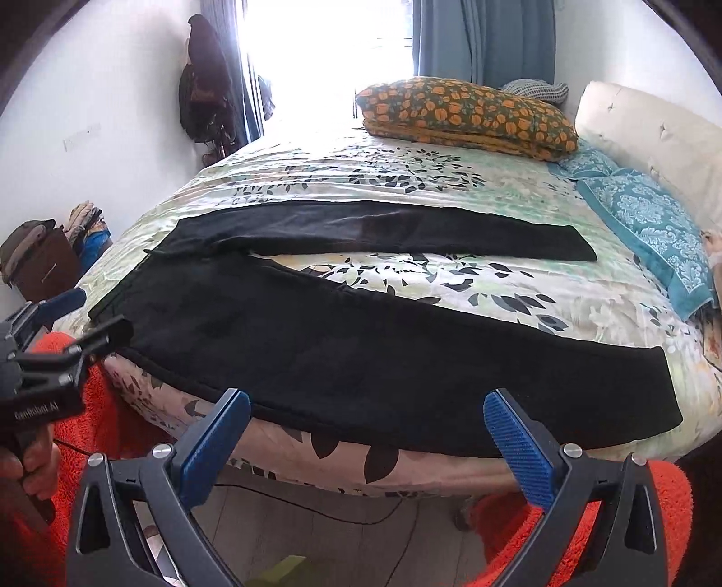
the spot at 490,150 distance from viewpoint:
949 mm
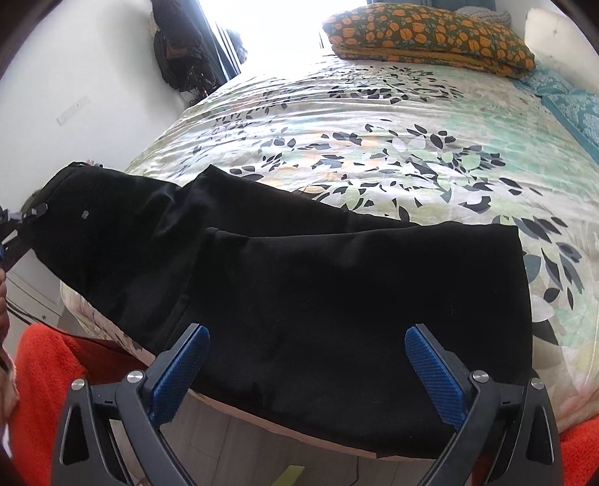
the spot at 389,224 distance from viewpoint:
209 mm
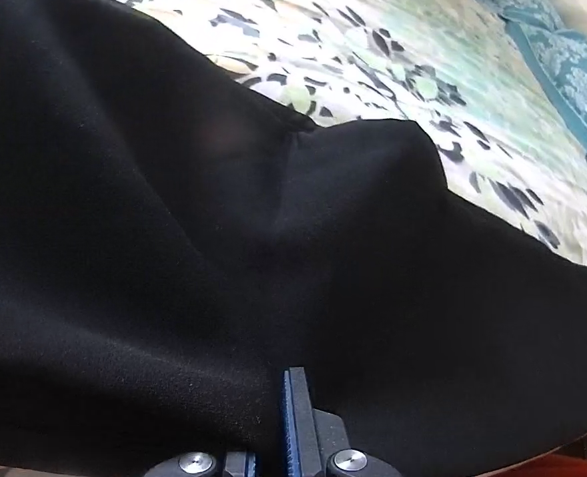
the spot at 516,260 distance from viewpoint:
282 mm
